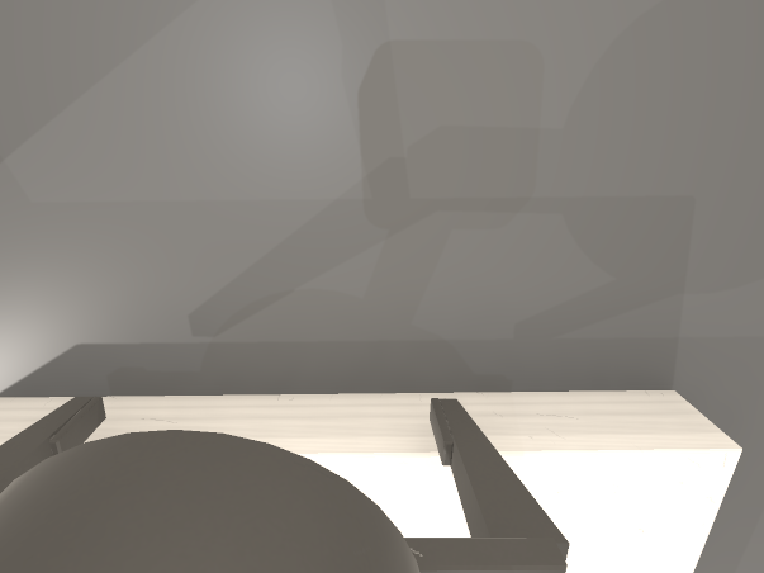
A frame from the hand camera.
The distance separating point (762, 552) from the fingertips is 20.9 cm.
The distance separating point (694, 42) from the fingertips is 14.6 cm.
